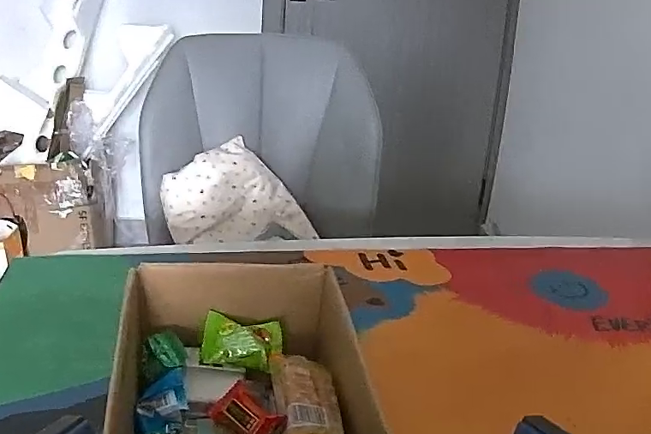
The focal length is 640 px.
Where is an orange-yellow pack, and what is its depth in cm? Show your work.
Location: (308, 404)
Edges: (277, 405), (337, 397)
Size in pixels = √((337 - 277)² + (405 - 397)²) = 61 px
Real size ≈ 4.1 cm
Distance from the camera = focal length · real size / size in pixels = 640 · 4.1 / 61 = 43.0 cm
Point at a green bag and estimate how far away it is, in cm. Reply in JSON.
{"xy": [240, 340], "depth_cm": 48.5}
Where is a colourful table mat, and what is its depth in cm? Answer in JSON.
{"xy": [484, 400], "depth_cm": 52.9}
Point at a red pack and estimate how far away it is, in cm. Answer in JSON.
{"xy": [246, 414], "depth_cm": 42.2}
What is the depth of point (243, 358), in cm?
48.5
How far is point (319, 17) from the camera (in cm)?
202.6
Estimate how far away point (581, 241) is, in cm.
83.1
